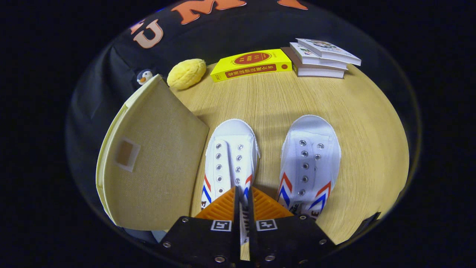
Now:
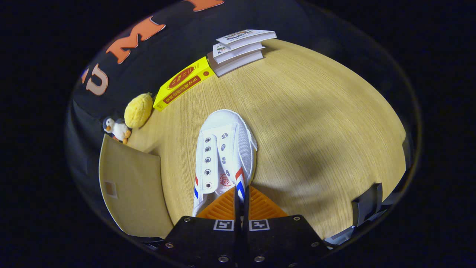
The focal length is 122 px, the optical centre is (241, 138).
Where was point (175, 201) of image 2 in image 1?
hidden
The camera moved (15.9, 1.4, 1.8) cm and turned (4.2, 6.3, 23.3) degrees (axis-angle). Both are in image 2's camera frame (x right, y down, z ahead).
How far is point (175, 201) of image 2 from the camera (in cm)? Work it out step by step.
Match in image 1: hidden, so can't triangulate
Depth by eye ≈ 18.6 cm
